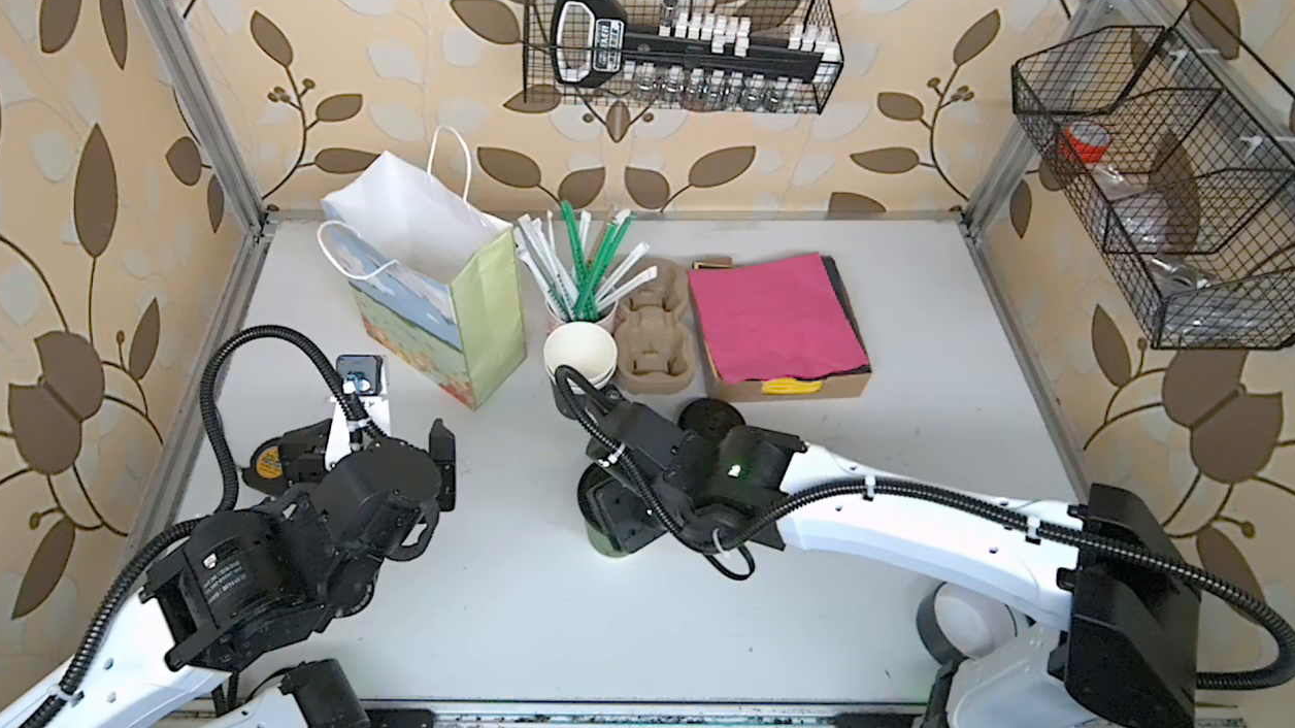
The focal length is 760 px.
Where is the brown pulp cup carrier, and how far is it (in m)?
(655, 338), 1.016 m
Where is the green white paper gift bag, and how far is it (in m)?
(439, 278), 0.817 m
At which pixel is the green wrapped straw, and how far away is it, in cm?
(586, 278), 98.2 cm
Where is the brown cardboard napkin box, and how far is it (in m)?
(835, 384), 0.993 m
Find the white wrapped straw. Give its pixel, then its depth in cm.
(534, 240), 95.4 cm
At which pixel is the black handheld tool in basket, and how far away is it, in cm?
(591, 43), 86.0 cm
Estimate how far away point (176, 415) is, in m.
1.062
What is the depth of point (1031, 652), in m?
0.532
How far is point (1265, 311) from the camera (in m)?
0.652
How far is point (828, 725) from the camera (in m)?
0.779
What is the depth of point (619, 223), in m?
0.946
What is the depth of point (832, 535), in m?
0.516
